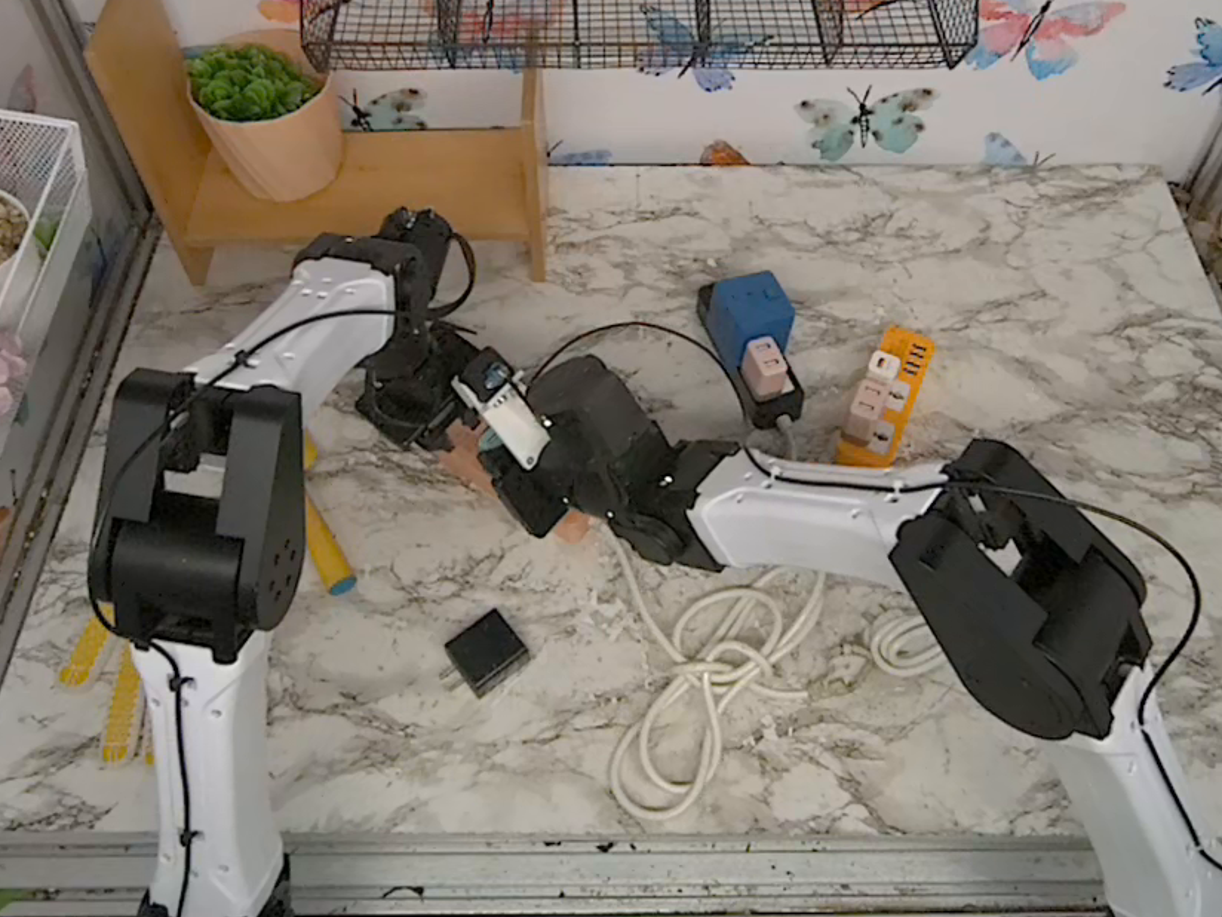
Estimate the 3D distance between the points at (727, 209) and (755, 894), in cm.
66.3
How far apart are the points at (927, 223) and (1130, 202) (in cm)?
22.5
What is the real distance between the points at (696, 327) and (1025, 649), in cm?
60.3
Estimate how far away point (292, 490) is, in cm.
57.7
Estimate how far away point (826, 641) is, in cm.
91.4
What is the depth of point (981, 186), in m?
1.234
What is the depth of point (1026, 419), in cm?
104.6
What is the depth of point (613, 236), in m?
1.193
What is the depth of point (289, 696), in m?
0.878
